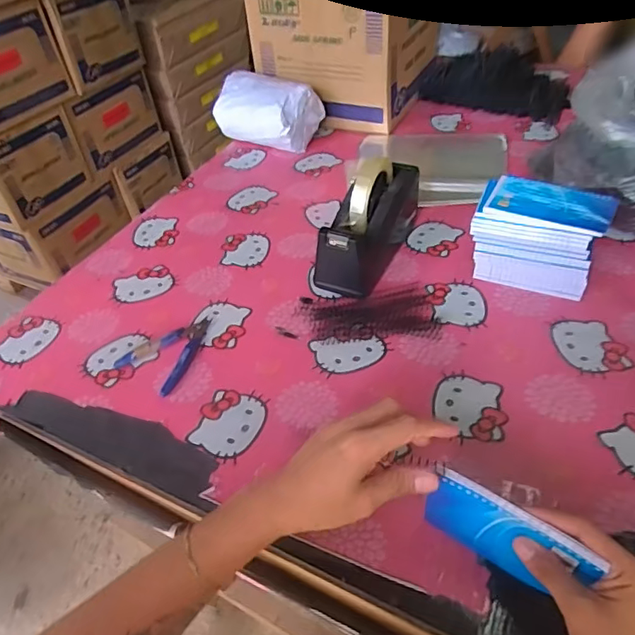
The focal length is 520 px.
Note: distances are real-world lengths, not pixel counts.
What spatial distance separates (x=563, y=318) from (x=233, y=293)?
0.42 metres

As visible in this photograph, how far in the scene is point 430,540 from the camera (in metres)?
0.45

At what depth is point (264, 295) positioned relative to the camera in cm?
70.7

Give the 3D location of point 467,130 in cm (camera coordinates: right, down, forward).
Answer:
(29.6, -37.0, 103.3)

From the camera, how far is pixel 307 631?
0.99 meters

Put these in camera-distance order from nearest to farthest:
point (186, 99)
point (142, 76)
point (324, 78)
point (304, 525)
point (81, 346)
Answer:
1. point (304, 525)
2. point (81, 346)
3. point (324, 78)
4. point (142, 76)
5. point (186, 99)

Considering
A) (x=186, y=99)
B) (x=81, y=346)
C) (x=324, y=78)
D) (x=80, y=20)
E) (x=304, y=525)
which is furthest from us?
(x=186, y=99)

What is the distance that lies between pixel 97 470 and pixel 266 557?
20.7 centimetres

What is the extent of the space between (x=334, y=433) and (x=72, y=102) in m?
1.98

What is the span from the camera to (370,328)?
2.099ft

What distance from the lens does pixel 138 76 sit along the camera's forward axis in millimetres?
2178

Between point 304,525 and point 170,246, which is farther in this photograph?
point 170,246

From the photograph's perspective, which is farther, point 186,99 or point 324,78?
point 186,99

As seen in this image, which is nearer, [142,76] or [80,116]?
[80,116]

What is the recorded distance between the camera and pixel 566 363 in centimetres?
58.4

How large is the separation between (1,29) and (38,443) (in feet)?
5.39

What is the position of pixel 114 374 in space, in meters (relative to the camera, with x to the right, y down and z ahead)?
(-0.243, 0.068, 0.623)

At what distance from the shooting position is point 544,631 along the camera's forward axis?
1.306ft

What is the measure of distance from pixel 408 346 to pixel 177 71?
7.282 feet

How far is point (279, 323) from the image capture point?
663mm

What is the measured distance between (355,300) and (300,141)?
0.44 metres

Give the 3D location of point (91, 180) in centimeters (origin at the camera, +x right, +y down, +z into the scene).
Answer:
(-90.2, -54.6, 208.3)

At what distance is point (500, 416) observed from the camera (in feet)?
1.76
